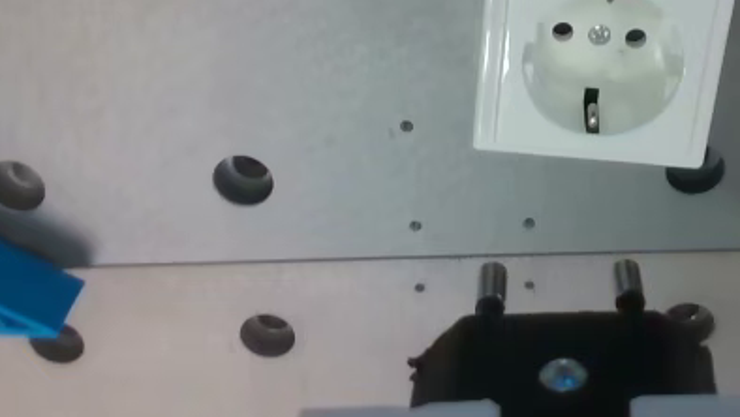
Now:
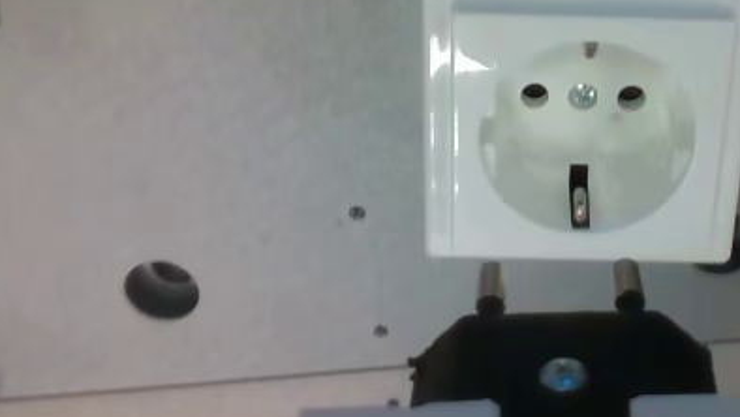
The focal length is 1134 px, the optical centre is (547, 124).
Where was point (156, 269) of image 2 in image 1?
[239, 162]
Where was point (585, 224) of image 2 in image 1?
[595, 130]
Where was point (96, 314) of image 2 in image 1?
[187, 198]
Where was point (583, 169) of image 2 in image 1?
[595, 91]
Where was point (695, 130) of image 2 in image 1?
[684, 62]
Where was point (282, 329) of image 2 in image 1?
[336, 220]
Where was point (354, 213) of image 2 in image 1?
[403, 126]
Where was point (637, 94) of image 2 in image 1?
[640, 36]
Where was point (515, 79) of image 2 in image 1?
[550, 18]
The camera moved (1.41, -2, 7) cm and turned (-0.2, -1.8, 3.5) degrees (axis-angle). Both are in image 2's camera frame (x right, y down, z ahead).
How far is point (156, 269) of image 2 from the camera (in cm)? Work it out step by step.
In image 1: (239, 162)
Lens distortion: small
Corrected for the turn = (239, 162) rotated by (0.2, 1.8, -3.5) degrees = (280, 175)
Parallax in x = 280 - 156 = 124 px
Pixels from centre = 280 - 547 = -267 px
Depth = (focal length * move right - pixels from centre * move ahead) / parallax = (1134 * 1.41 - (-267) * 7) / 124 = (1598.94 - (-1869)) / 124 = 3467.94 / 124 = 28.0 cm
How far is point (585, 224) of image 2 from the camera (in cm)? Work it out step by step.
In image 1: (595, 130)
Lens distortion: small
Corrected for the turn = (595, 130) rotated by (0.2, 1.8, -3.5) degrees = (631, 122)
Parallax in y = 122 - 224 = -102 px
Pixels from centre = 122 - 124 = -2 px
Depth = (focal length * move down - pixels from centre * move ahead) / parallax = (1134 * (-2) - (-2) * 7) / (-102) = (-2268 - (-14)) / (-102) = -2254 / (-102) = 22.1 cm
